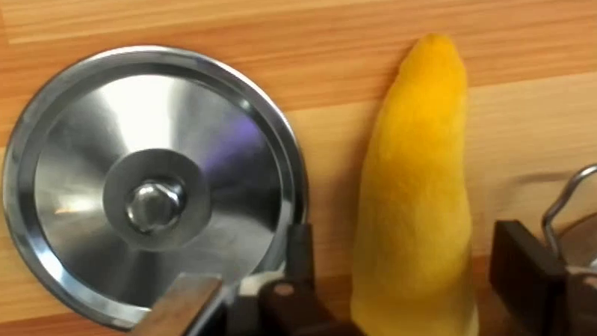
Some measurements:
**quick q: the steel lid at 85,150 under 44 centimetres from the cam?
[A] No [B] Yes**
[B] Yes

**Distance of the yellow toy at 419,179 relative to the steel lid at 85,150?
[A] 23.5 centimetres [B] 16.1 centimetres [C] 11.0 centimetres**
[C] 11.0 centimetres

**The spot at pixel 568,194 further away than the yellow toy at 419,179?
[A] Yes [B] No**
[A] Yes

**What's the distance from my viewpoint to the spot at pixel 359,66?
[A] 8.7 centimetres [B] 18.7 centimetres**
[B] 18.7 centimetres

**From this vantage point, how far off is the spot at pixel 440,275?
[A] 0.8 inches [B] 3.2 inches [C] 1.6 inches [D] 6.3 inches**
[D] 6.3 inches

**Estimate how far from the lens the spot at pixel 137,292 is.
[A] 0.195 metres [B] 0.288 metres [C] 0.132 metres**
[A] 0.195 metres

